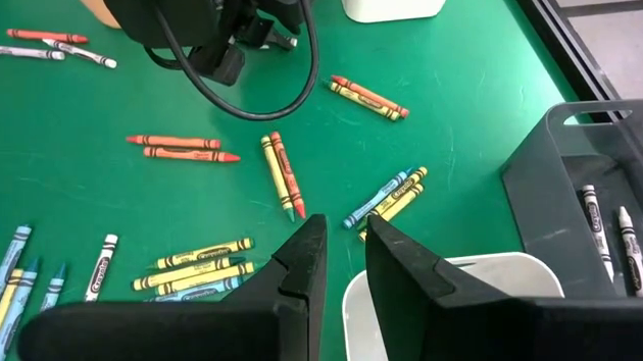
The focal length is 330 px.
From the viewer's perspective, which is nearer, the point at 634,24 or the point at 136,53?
the point at 136,53

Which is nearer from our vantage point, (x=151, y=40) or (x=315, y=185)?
(x=151, y=40)

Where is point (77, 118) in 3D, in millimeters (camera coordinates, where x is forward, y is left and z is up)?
(333, 249, 63)

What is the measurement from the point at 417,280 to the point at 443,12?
43.7cm

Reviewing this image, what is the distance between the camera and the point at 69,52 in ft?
1.185

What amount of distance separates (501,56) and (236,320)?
0.446 metres

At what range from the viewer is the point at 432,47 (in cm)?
38.8

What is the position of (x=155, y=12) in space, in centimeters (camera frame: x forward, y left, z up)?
(18.6, 9.5, 9.6)

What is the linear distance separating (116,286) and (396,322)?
0.273 metres

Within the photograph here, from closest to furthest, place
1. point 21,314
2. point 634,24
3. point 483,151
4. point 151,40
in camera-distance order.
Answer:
1. point 151,40
2. point 21,314
3. point 483,151
4. point 634,24

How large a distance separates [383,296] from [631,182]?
0.366 m

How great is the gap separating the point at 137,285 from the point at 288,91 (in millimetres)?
231

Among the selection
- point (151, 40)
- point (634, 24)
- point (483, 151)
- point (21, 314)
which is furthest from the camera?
point (634, 24)

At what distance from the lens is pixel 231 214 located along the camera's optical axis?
0.299 metres

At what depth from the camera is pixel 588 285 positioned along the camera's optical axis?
22.5 cm

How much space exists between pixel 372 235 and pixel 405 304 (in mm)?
26

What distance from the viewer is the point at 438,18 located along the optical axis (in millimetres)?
407

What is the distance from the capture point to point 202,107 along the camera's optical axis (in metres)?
0.343

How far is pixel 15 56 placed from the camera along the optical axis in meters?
0.361

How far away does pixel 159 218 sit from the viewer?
0.295 m

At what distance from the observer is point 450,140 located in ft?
1.110

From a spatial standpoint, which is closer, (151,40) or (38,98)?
(151,40)

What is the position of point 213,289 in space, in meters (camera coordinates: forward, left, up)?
(0.268, 0.087, -0.088)
